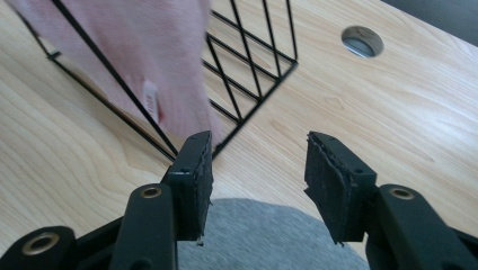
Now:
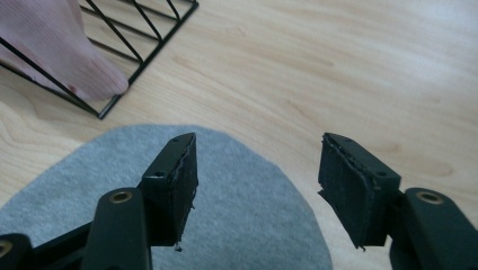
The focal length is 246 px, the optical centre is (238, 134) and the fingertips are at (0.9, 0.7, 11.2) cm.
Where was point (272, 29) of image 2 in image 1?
[371, 108]
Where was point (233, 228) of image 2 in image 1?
out of view
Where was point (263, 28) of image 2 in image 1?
[362, 105]
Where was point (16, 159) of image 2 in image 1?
[103, 209]
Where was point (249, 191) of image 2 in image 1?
out of view
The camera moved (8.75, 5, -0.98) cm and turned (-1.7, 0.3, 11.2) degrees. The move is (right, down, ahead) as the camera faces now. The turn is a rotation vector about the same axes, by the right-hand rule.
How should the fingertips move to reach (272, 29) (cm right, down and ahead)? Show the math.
In image 1: (371, 108)
Lens distortion: small
Without the rotation = (371, 108) rotated by (1.7, -0.3, -11.2) degrees = (362, 75)
Shift in x = 362 - 272 = 90 px
Pixels from centre = 362 - 238 = 124 px
Depth = (focal length * move right - pixels from centre * move ahead) / shift = (246 * 8.75 - 124 * (-0.98)) / 90 = (2152.5 - (-121.52)) / 90 = 2274.02 / 90 = 25.3 cm
Right of the camera = (x - centre x) * depth / focal length = (272 - 238) * 25.3 / 246 = 3.5 cm
Down from the camera = (y - centre y) * depth / focal length = (29 - 134) * 25.3 / 246 = -10.8 cm
From the fingertips = (right, down, depth) - fingertips = (3.5, -10.8, 25.3) - (0.9, 0.7, 11.2) = (2.6, -11.5, 14.1) cm
Between the fingers? no
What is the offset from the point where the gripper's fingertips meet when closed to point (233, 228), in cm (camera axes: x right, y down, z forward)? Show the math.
In image 1: out of view, so can't triangulate
Depth: about 16.7 cm
Right of the camera = (x - centre x) * depth / focal length = (233 - 238) * 16.7 / 246 = -0.3 cm
Down from the camera = (y - centre y) * depth / focal length = (228 - 134) * 16.7 / 246 = 6.4 cm
From the fingertips = (right, down, depth) - fingertips = (-0.3, 6.4, 16.7) - (0.9, 0.7, 11.2) = (-1.2, 5.7, 5.5) cm
Between the fingers? no
